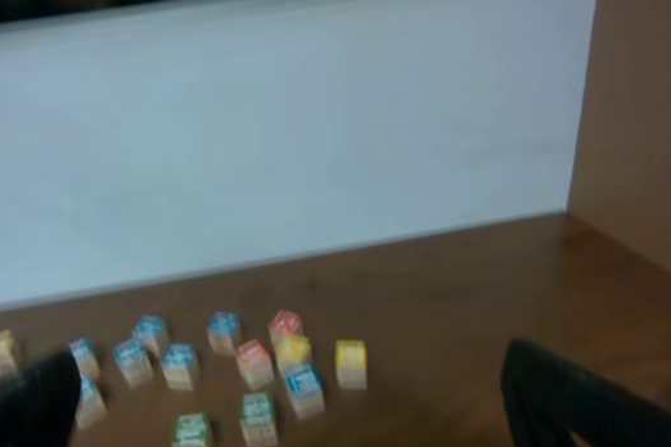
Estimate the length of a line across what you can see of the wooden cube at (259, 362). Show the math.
Real span ≈ 3.6 cm
Edges: (239, 369), (271, 359)
Span in the image = √((271 − 239)² + (369 − 359)²) = 34 px
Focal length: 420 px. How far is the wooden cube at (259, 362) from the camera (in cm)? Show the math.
Distance from the camera = focal length × real span / span in the image = 420 × 3.6 / 34 = 44.5 cm
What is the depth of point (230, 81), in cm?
54.2
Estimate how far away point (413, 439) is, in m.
0.38
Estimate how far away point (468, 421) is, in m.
0.39
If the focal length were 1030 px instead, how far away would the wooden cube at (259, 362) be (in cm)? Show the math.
Distance from the camera = focal length × real span / span in the image = 1030 × 3.6 / 34 = 109.1 cm
